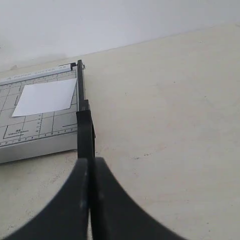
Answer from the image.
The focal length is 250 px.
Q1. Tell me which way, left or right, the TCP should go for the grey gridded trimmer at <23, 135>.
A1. left

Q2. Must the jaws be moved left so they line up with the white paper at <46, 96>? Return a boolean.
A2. true

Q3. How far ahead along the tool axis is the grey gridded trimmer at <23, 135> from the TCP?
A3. 23.5 cm

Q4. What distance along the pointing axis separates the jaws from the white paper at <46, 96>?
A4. 32.8 cm

